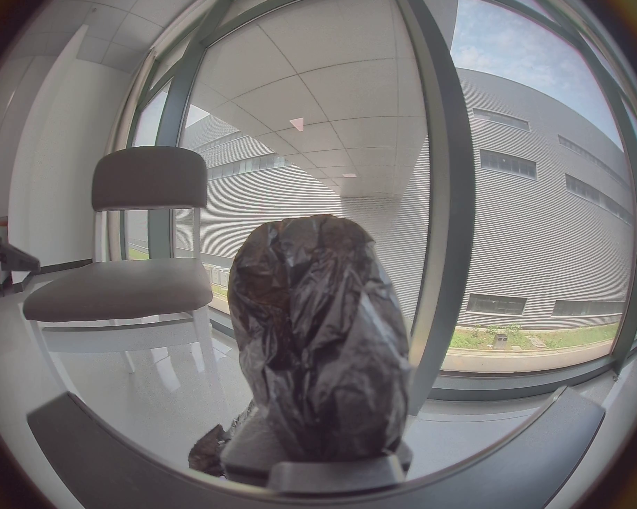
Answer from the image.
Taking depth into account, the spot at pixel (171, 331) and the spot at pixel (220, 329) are 67 cm apart.
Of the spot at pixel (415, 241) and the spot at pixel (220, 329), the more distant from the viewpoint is the spot at pixel (220, 329).
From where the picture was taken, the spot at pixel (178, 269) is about 33 cm away.
